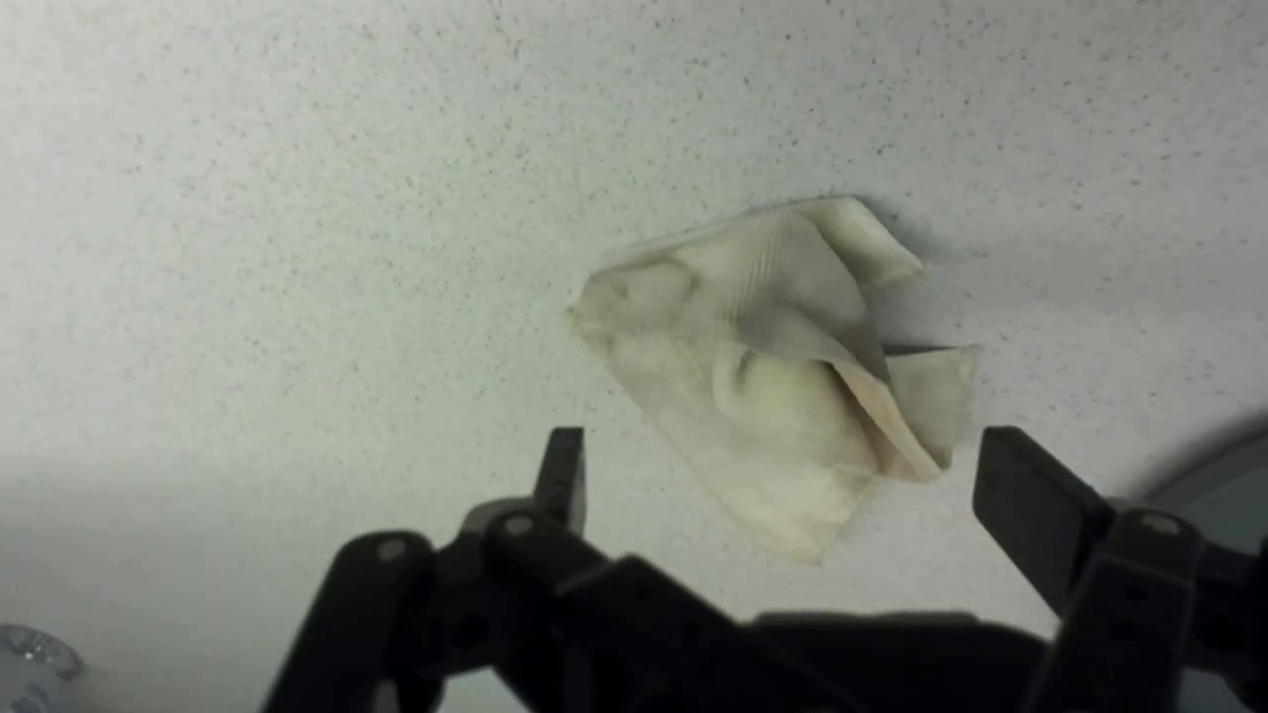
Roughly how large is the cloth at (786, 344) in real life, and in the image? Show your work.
Real span ≈ 14.8 cm
Endpoints: (692, 231), (899, 480)
Apparent span = √((899 − 692)² + (480 − 231)²) = 324 px
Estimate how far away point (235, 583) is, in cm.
50.0
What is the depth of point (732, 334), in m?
0.254
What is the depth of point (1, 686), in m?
0.541
